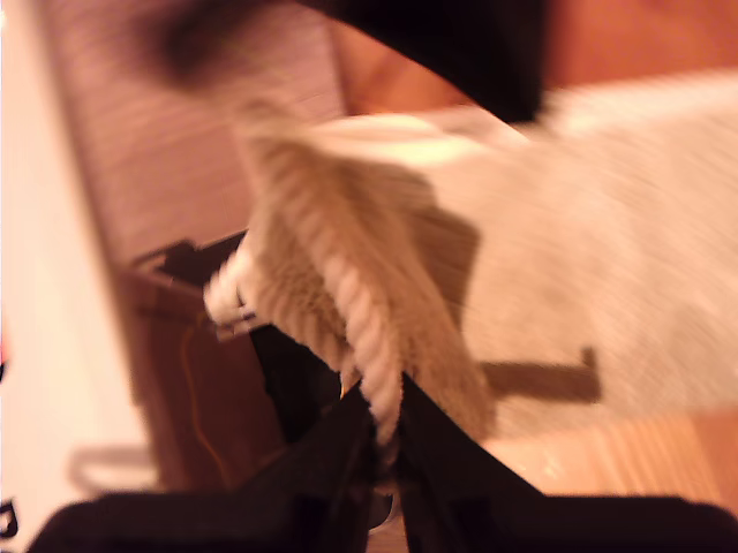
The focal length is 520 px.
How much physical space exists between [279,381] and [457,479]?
2.619 feet

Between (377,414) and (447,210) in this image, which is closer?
(377,414)

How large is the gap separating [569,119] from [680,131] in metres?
0.047

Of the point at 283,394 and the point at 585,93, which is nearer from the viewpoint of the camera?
the point at 585,93

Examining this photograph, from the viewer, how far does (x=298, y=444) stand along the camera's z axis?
0.093 meters

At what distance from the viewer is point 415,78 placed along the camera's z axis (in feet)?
0.785

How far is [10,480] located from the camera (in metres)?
0.231

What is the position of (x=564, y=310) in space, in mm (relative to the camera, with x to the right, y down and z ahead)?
(79, 14, 221)

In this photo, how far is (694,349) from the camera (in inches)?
8.45

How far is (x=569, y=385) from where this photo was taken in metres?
0.218

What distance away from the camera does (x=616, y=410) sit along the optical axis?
8.48 inches

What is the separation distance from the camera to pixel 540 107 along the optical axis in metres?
0.162

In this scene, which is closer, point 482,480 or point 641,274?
point 482,480

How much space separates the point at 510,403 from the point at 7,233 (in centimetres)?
23.5

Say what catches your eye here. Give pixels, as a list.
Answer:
- towel (347, 300)

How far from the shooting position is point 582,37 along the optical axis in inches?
9.24

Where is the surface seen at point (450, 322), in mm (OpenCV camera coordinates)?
(32, 20, 223)

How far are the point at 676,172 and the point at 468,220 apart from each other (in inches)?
3.53
